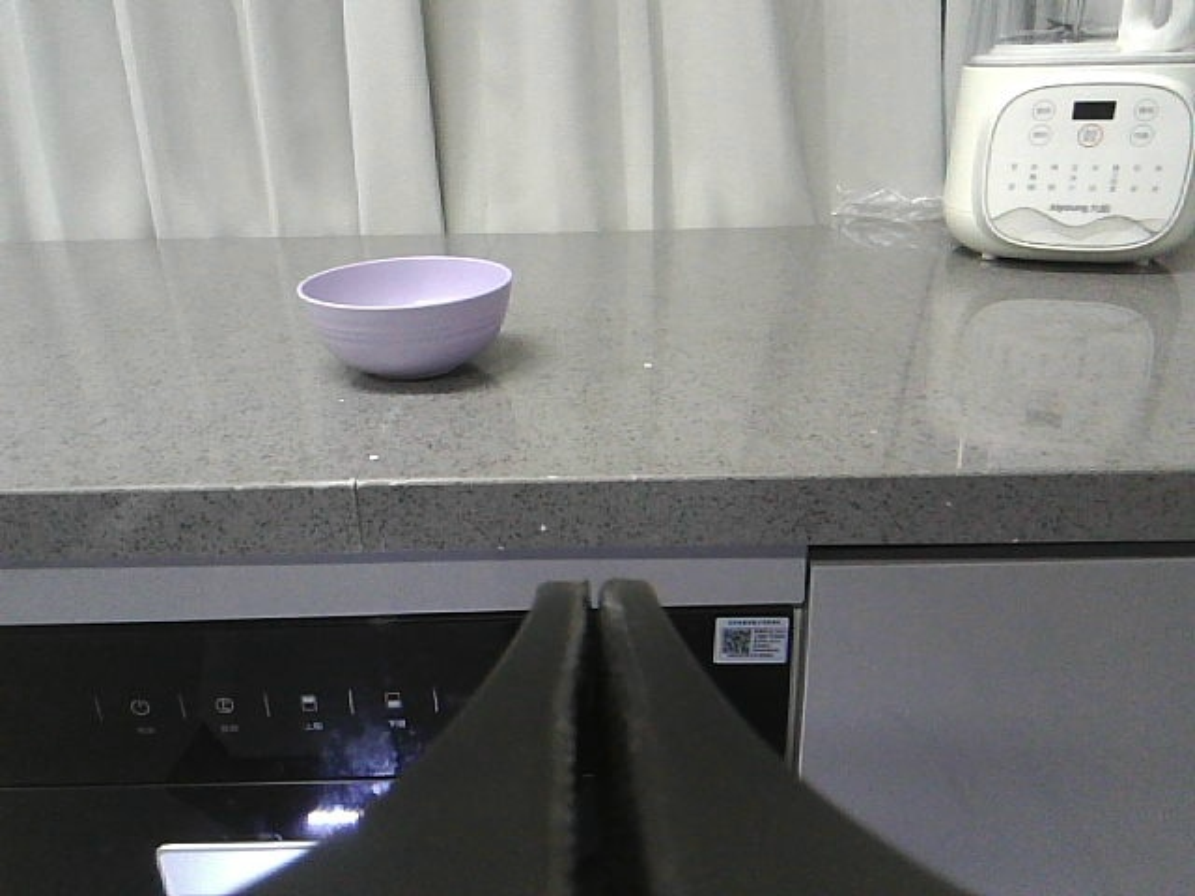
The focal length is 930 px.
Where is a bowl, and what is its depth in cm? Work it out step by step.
Pixel: (400, 318)
Opposite edges: (310, 317), (503, 317)
Size in the image = 503 - 310 = 193 px
Physical size ≈ 11.3 cm
Depth = focal length × physical size / size in the image = 930 × 11.3 / 193 = 54.5 cm
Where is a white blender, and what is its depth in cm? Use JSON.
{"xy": [1072, 140], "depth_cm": 74.9}
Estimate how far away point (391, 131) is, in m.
1.00
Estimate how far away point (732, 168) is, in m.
1.03
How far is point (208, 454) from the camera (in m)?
0.49
